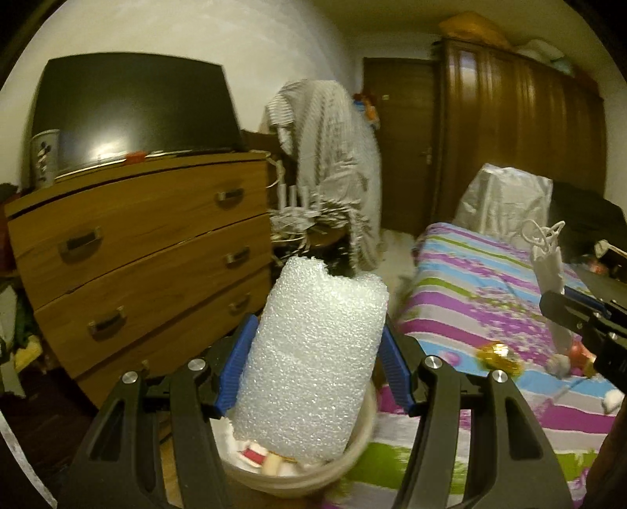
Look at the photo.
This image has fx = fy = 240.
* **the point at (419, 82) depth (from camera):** 192 centimeters
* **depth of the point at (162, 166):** 44 centimeters
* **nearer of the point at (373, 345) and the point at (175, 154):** the point at (373, 345)
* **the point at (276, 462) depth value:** 30 centimeters
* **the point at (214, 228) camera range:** 63 centimeters
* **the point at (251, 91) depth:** 105 centimeters
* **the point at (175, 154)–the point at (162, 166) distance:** 21 centimeters
